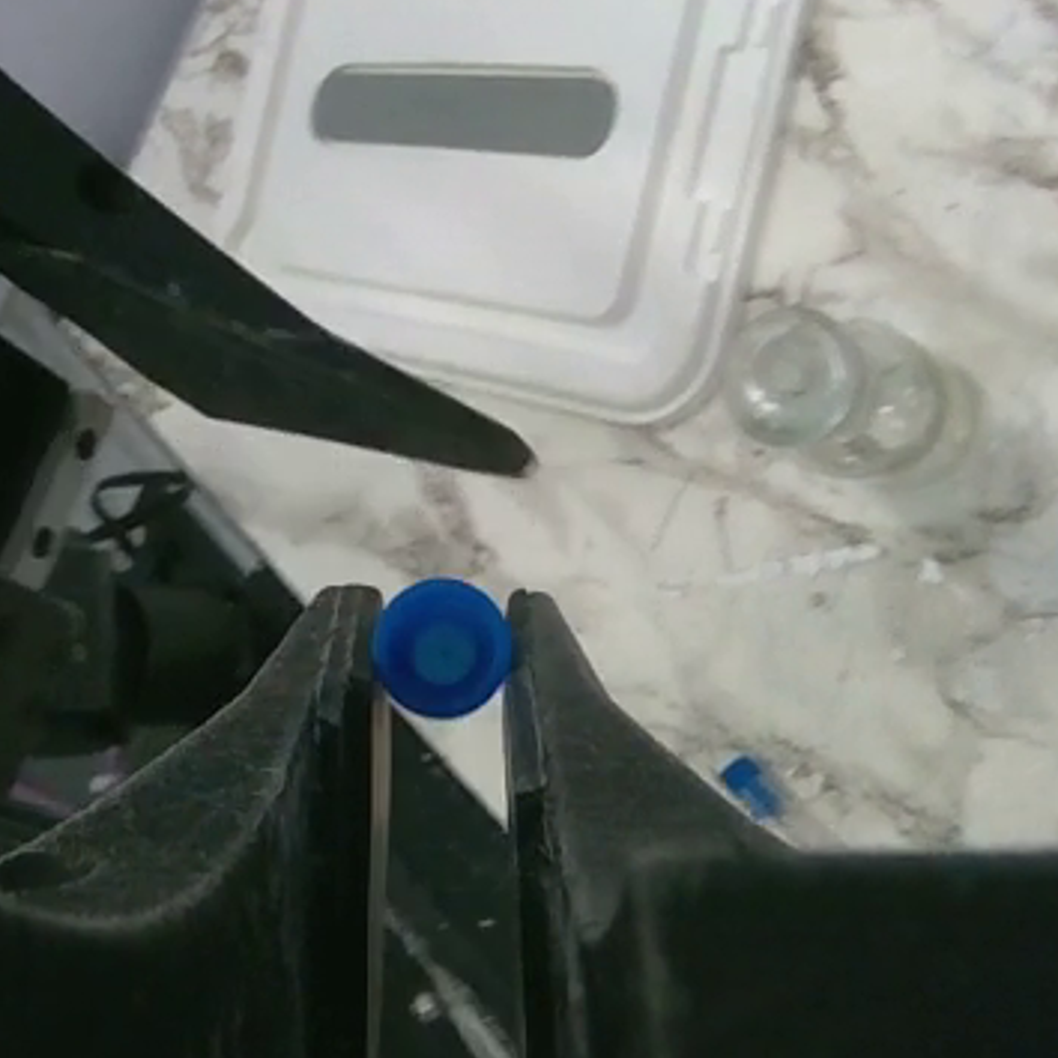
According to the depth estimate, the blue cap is 122 mm from the camera.
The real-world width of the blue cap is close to 13 mm.
